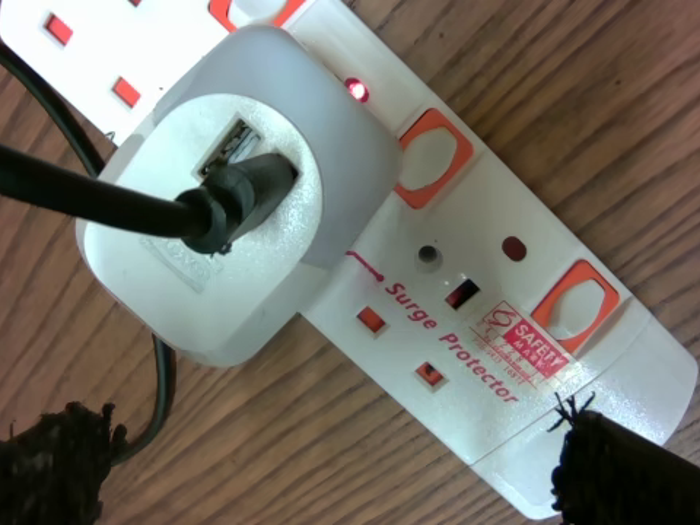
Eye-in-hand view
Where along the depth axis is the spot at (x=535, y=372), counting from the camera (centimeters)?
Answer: 12.5 centimeters
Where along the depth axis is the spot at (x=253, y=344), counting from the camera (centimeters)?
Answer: 10.1 centimeters
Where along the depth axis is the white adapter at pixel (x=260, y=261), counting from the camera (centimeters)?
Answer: 8.9 centimeters
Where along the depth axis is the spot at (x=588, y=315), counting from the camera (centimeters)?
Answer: 12.1 centimeters
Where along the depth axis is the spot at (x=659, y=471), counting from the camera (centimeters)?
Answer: 7.0 centimeters
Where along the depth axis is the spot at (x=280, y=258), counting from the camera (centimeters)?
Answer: 8.9 centimeters
